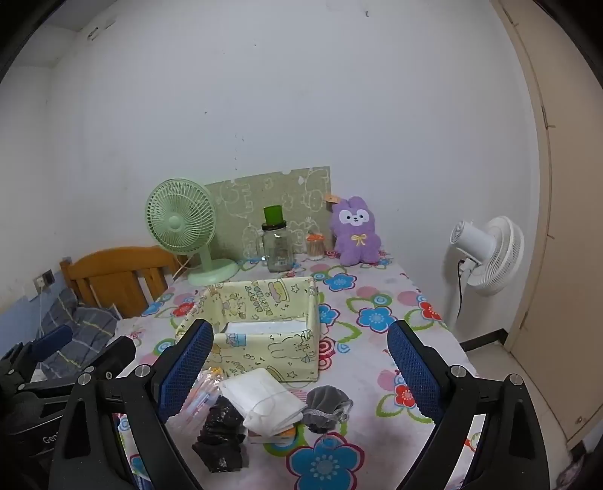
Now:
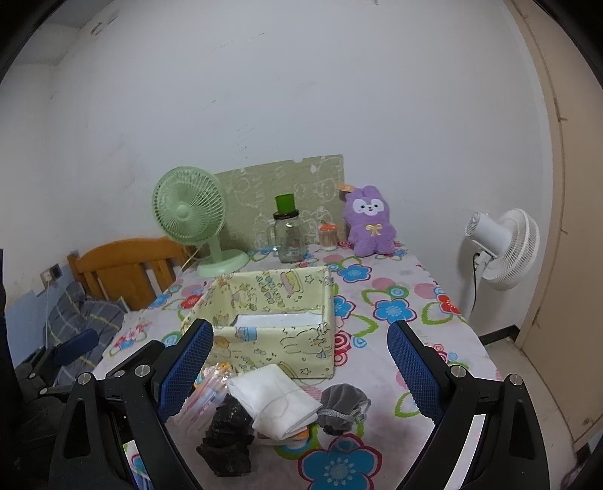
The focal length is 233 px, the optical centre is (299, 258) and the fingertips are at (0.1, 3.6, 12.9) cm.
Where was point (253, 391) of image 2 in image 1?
[243, 392]
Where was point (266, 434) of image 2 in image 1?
[255, 431]
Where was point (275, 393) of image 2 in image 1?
[263, 394]
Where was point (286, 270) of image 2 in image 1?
[273, 280]
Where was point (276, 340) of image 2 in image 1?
[264, 345]
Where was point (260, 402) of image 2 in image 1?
[250, 402]
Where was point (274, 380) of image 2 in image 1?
[262, 383]
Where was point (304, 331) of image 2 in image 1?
[289, 337]
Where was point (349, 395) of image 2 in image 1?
[332, 396]
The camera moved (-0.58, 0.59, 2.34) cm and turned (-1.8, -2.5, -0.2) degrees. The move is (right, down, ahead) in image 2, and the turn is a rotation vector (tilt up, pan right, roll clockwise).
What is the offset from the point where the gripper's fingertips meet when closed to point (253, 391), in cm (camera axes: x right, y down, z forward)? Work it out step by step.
Match in image 1: (243, 392)
Lens distortion: too large to triangulate
Depth: about 20.7 cm
Right of the camera: about -4.7 cm
Down from the camera: about 13.6 cm
Offset = (right, down, depth) - fingertips = (-4.7, 13.6, 20.7) - (0.1, 3.6, 12.9) = (-4.8, 10.0, 7.8) cm
Is that point where the fingertips would close? no
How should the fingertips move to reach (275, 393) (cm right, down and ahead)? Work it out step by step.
Match in image 1: (263, 394)
Lens distortion: too large to triangulate
Depth: about 20.8 cm
Right of the camera: about -2.5 cm
Down from the camera: about 13.8 cm
Offset = (right, down, depth) - fingertips = (-2.5, 13.8, 20.8) - (0.1, 3.6, 12.9) = (-2.6, 10.2, 7.9) cm
Is that point where the fingertips would close? no
